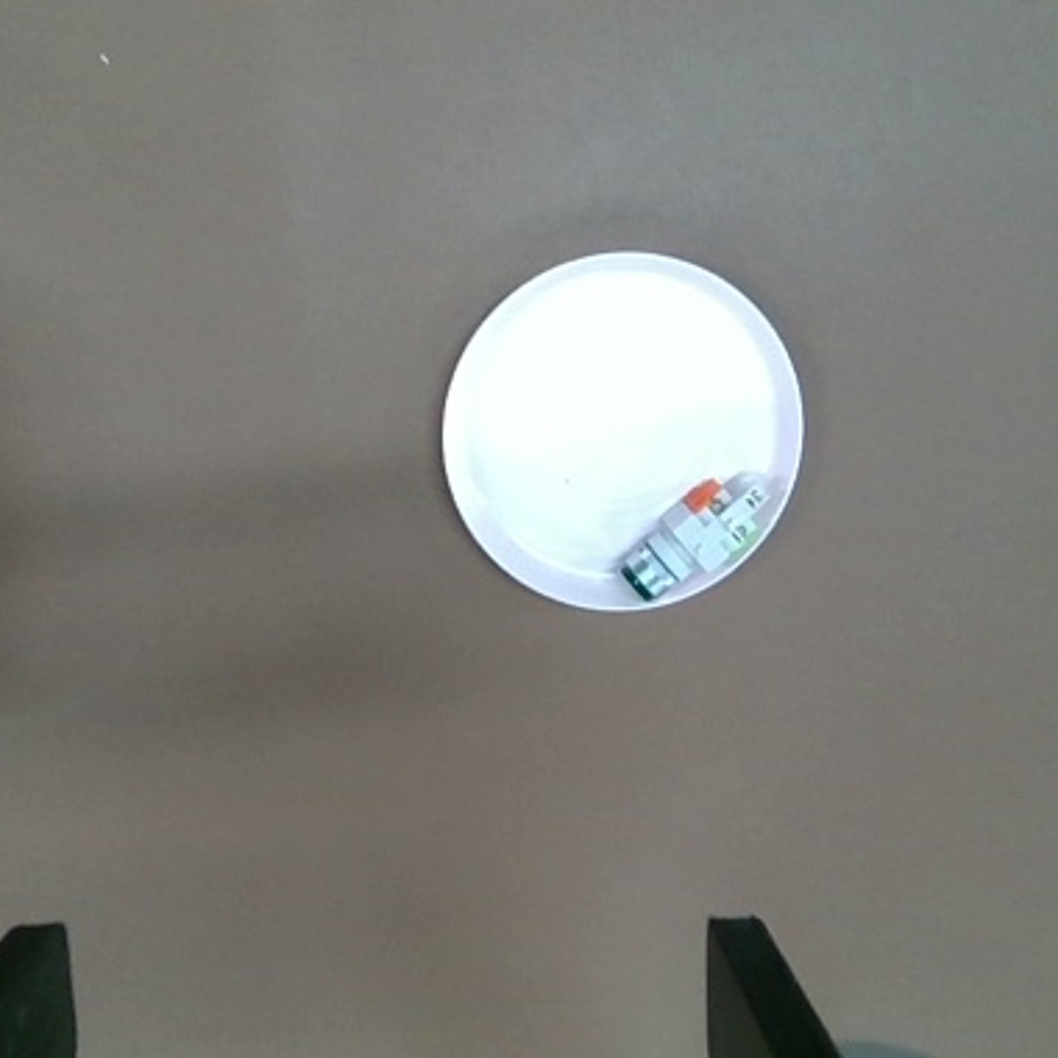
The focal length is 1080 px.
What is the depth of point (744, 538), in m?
0.545
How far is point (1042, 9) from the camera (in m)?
0.522
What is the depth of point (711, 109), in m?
0.535
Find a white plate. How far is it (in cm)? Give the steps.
Position in the image: (625, 380)
Edge pixels: (622, 254), (622, 611)
Size in the image = 611 - 254 = 357 px
True size ≈ 18.4 cm
Distance from the camera = focal length × true size / size in the image = 1080 × 18.4 / 357 = 55.7 cm
